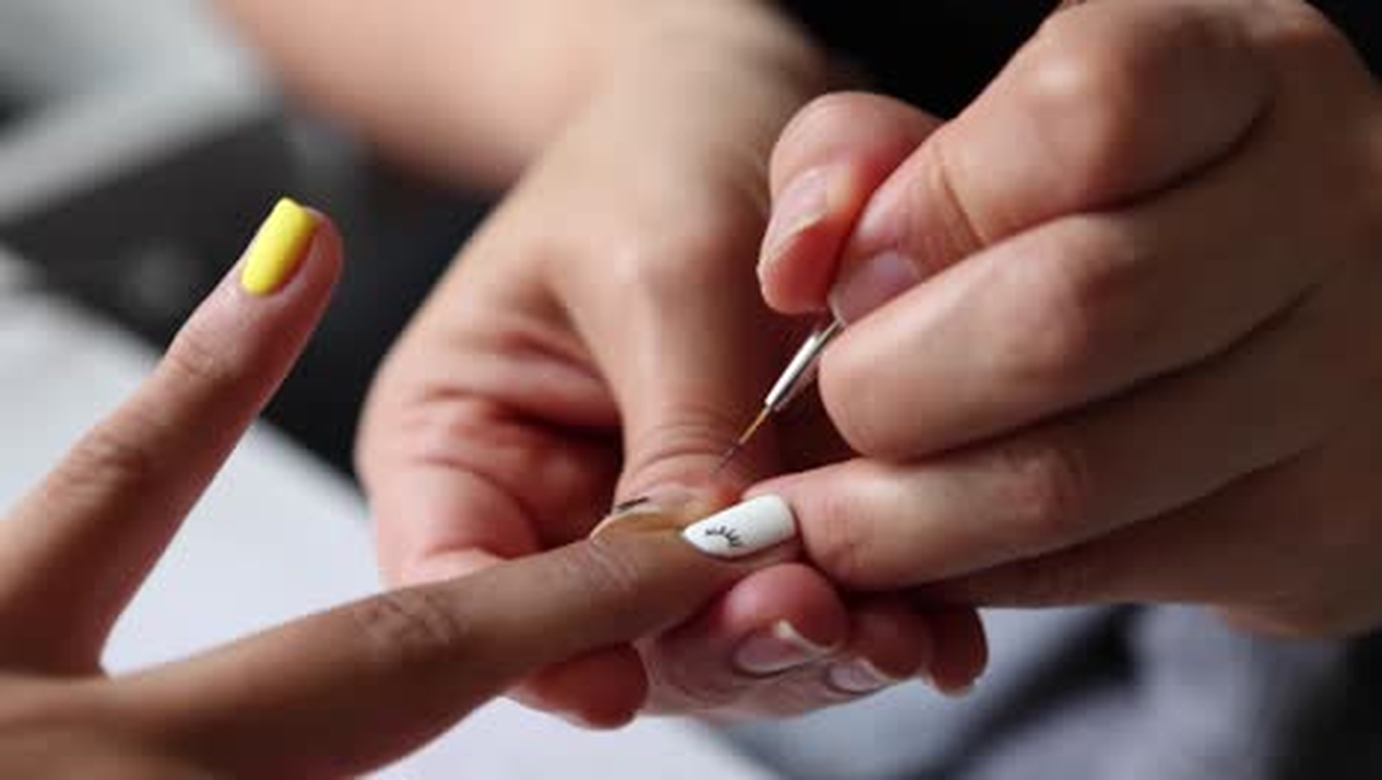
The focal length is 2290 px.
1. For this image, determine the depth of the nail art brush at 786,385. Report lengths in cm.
Approximately 29.3 centimetres.
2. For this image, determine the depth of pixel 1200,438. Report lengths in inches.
Approximately 10.7 inches.
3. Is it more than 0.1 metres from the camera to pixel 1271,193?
Yes.
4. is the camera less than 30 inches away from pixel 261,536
Yes.
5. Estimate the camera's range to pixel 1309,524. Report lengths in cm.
Approximately 29.6 centimetres.
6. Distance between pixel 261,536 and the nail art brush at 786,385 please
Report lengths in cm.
Approximately 12.4 centimetres.
